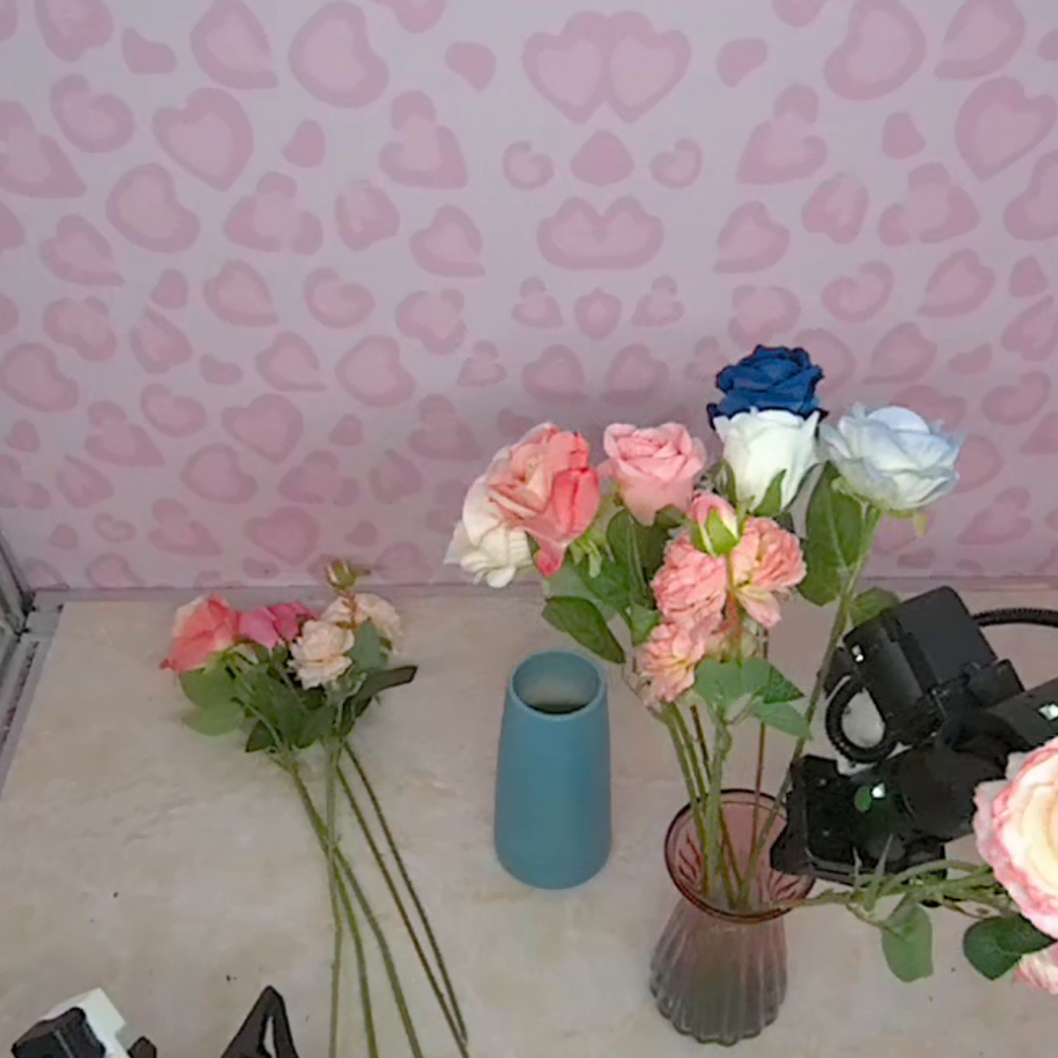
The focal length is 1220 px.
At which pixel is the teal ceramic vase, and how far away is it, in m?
(553, 782), 0.933 m
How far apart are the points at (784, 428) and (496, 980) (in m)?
0.508
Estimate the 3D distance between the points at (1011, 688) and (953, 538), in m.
0.637
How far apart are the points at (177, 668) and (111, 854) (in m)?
0.172
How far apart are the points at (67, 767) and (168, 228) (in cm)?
48.2
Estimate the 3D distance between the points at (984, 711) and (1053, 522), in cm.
72.3
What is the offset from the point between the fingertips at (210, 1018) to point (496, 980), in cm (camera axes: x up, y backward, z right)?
-3.1, -22.8, 16.8
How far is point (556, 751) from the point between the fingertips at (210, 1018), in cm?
31.1
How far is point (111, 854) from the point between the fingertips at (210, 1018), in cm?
35.2
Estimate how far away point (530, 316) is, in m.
1.041
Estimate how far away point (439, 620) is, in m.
1.213
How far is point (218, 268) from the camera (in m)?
1.002
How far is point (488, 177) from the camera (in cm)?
95.3
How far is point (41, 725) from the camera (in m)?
1.149
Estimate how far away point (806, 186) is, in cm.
95.3
